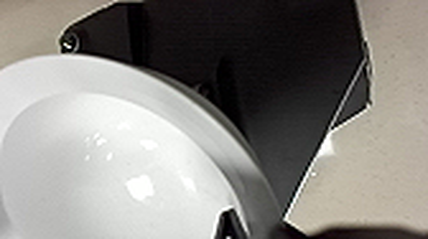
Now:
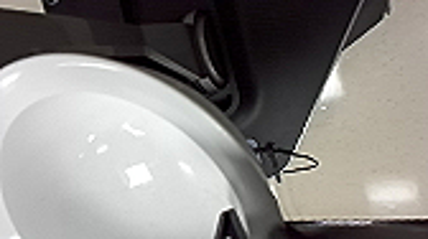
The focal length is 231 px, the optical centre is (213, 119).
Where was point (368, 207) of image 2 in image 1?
out of view
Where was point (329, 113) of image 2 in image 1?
[319, 180]
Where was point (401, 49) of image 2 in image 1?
[384, 130]
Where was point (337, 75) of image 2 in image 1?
[326, 146]
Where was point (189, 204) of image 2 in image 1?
out of view
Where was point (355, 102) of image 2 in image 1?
[343, 174]
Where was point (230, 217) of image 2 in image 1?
on the gripper
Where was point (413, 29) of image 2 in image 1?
[395, 113]
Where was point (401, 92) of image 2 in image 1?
[386, 170]
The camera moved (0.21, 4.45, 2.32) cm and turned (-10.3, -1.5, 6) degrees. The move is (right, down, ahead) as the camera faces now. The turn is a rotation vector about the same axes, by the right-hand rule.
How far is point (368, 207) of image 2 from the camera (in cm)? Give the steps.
Match in image 1: out of view, so can't triangulate
Depth ≈ 68.2 cm
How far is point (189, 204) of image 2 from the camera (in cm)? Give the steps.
Match in image 1: out of view, so can't triangulate
Depth ≈ 14.7 cm
